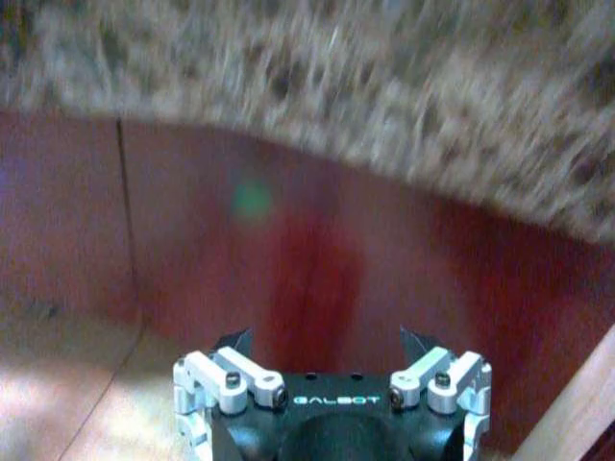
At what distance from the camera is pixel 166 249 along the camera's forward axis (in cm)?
56.8
